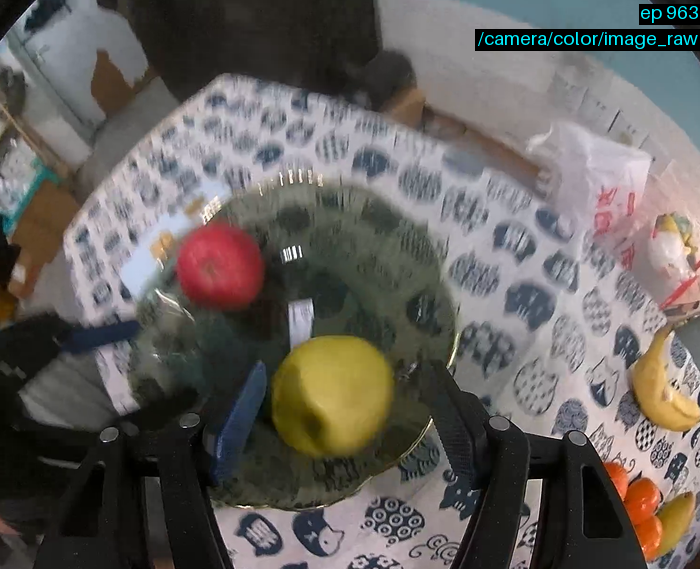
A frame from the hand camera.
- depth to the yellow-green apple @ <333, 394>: 0.135 m
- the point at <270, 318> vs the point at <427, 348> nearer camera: The point at <427, 348>
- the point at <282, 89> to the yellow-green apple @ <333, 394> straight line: 0.378 m
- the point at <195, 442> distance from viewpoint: 0.063 m
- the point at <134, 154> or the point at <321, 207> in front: The point at <321, 207>
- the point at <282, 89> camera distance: 0.323 m
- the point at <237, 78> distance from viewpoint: 0.373 m
